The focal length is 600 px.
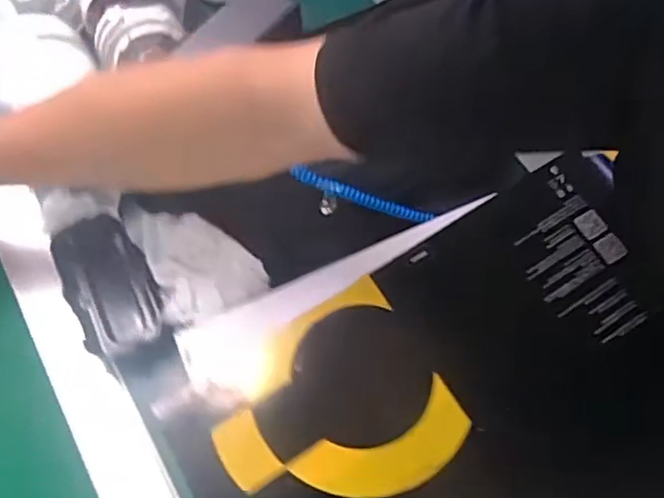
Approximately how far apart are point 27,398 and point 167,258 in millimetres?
245

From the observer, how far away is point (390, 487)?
37.7cm

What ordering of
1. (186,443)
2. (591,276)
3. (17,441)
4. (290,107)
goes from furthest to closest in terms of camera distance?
(17,441), (186,443), (591,276), (290,107)

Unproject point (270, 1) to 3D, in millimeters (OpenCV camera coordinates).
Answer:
(-52, -211, 517)

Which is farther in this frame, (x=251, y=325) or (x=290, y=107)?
(x=251, y=325)

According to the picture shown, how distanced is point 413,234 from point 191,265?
16.0 cm

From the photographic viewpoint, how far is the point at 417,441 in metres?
0.390

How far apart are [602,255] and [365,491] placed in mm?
236

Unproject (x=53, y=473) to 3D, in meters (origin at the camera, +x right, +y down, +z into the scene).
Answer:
(-0.245, 0.198, 0.545)

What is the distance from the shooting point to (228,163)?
33.2 centimetres

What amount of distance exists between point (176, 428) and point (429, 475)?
20.3 cm

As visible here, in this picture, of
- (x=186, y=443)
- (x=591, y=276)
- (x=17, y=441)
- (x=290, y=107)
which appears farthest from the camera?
(x=17, y=441)

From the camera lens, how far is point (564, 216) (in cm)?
44.3

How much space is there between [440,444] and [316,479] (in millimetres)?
82

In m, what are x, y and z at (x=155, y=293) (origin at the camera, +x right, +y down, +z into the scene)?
(-0.126, 0.032, 0.437)

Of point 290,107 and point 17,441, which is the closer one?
point 290,107

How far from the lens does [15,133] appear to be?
33.6cm

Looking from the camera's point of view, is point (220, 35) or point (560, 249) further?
point (220, 35)

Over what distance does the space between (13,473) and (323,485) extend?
31.3cm

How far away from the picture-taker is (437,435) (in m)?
0.391

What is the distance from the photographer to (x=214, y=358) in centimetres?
42.5

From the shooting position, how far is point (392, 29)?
28.6cm

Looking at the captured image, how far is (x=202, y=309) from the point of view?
42.6cm
